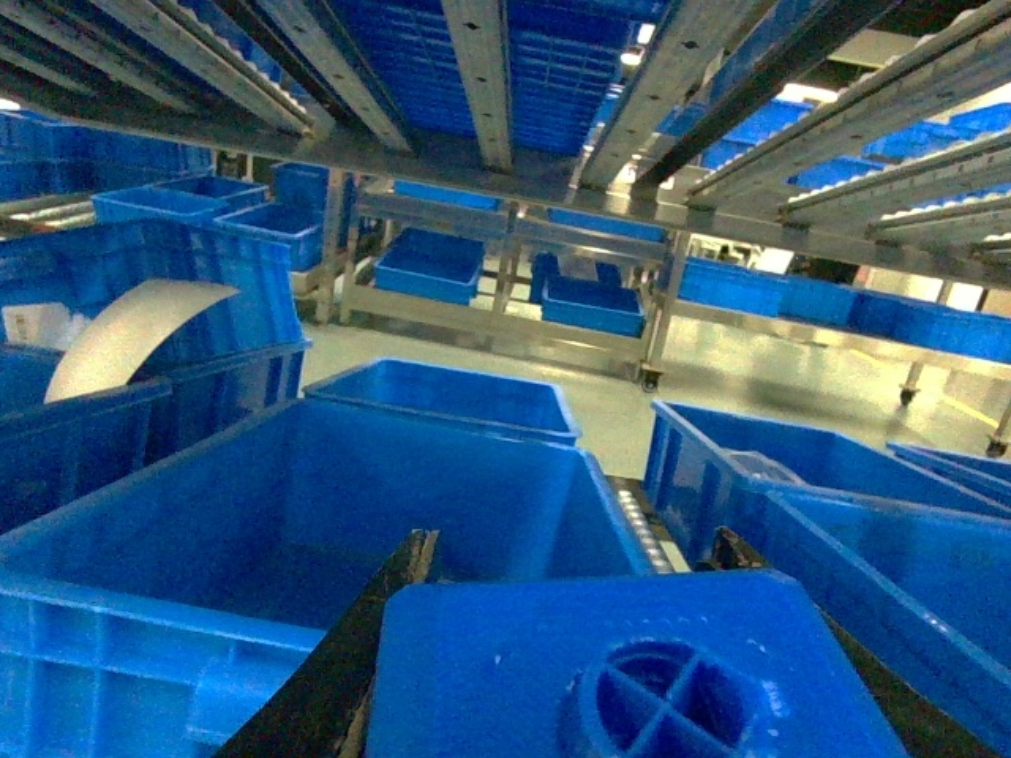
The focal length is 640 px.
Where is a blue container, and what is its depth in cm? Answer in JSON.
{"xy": [490, 403], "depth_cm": 106.7}
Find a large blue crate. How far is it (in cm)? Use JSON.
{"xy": [714, 461], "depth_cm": 76.2}
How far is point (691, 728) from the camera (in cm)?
5.4
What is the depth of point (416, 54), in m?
0.595
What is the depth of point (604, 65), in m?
0.557
